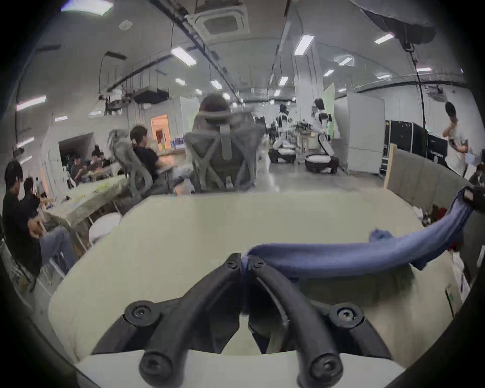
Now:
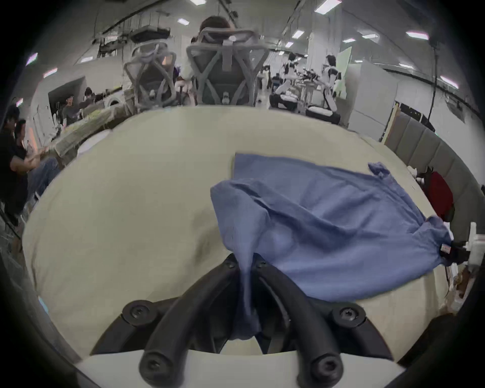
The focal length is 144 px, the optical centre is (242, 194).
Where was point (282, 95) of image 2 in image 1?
[280, 149]
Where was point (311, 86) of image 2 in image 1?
[306, 134]
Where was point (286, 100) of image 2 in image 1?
[285, 154]
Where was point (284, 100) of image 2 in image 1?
[282, 154]
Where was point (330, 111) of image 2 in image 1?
[328, 157]
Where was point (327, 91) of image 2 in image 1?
[321, 137]
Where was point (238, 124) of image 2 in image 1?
[241, 234]
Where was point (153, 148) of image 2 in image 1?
[167, 273]
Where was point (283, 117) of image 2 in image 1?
[285, 204]
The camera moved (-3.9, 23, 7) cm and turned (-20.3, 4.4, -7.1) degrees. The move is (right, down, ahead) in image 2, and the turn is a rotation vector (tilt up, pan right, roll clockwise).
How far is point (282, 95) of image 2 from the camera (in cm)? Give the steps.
Match in image 1: (280, 149)
Lens distortion: too large to triangulate
Depth by eye ≈ 288.7 cm
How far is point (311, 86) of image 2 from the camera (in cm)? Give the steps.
Match in image 1: (306, 134)
Lens distortion: too large to triangulate
Depth by eye ≈ 251.9 cm
